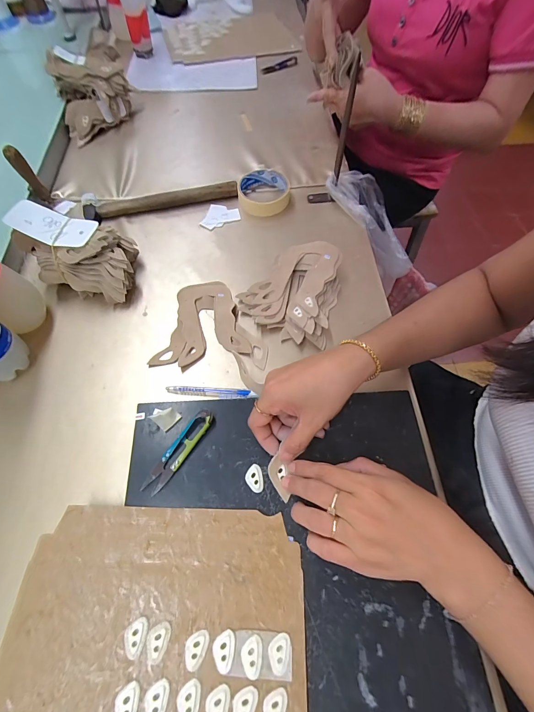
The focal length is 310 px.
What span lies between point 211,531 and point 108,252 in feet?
1.18

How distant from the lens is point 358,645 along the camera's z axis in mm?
246

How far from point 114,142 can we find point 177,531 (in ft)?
2.33

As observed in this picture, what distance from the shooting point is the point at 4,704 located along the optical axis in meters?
0.21

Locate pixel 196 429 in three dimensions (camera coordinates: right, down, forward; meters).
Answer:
(-0.076, 0.078, 0.326)

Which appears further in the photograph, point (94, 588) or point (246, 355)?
point (246, 355)

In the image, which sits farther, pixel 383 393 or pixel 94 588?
pixel 383 393

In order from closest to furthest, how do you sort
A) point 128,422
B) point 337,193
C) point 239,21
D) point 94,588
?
point 94,588 < point 128,422 < point 337,193 < point 239,21

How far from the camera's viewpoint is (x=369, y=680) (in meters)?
0.24

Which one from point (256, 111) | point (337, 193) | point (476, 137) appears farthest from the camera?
point (256, 111)

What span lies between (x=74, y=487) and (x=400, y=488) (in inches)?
12.76

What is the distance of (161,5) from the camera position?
861 millimetres

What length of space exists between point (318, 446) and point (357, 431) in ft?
0.15

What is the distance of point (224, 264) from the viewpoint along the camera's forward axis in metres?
0.47

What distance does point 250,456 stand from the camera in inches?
12.49

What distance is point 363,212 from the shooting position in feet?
1.65

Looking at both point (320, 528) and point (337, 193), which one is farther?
point (337, 193)

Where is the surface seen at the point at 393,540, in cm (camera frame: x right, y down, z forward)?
(9.4, 13.8, 23.0)

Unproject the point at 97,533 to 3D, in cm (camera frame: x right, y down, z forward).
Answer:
(-15.5, 16.3, 27.4)

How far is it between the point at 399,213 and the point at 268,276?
1.823ft

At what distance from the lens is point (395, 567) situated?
0.23 metres

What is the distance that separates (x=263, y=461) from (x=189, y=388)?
0.409 ft

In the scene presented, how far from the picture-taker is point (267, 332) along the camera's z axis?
413 mm
